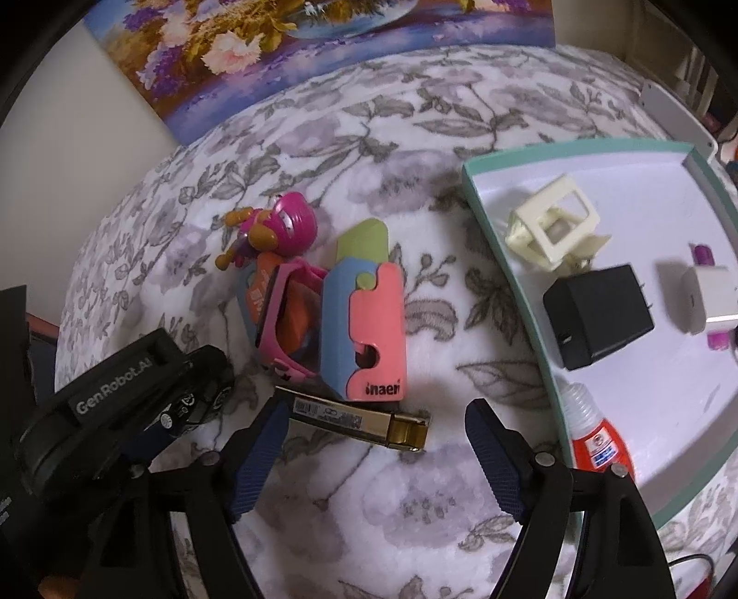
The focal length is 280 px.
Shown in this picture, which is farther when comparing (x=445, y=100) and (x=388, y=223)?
(x=445, y=100)

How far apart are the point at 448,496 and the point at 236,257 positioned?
7.91 inches

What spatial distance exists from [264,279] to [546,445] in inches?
7.16

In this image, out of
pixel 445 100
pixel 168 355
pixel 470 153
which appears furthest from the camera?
pixel 445 100

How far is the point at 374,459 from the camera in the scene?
5.40 inches

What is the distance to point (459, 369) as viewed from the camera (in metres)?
0.139

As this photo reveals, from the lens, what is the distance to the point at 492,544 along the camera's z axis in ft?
0.353

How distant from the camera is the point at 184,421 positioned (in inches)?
5.66

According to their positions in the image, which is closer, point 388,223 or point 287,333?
point 287,333

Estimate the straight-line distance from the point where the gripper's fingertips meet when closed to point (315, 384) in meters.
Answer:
0.035

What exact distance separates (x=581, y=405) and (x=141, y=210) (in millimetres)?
528

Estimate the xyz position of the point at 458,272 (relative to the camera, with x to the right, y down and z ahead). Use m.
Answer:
(0.047, -0.029, 0.151)

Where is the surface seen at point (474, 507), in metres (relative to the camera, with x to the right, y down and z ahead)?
(0.052, 0.094, 0.117)

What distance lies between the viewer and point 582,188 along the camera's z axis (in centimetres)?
13.9

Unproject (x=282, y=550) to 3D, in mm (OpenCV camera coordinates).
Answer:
(-59, 146, 132)

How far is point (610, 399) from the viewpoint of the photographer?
109mm

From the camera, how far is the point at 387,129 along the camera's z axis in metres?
0.194

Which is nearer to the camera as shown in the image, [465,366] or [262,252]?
[465,366]

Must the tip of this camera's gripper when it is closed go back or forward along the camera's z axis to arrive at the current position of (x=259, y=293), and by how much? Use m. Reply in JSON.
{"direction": "forward", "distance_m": 0.027}

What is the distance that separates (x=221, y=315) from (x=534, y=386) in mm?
207

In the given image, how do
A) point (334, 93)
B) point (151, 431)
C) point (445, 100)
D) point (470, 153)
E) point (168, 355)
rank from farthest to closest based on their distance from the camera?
point (334, 93) → point (445, 100) → point (470, 153) → point (151, 431) → point (168, 355)

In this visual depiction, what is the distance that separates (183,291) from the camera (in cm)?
20.8

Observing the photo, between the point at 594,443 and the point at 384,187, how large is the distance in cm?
19.4

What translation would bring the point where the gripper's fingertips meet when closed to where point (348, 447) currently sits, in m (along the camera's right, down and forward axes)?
(-0.015, 0.029, 0.013)

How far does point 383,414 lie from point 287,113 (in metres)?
0.319

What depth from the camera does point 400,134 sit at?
189mm

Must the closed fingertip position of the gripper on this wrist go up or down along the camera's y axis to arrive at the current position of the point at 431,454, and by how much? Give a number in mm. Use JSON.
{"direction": "down", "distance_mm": 29}
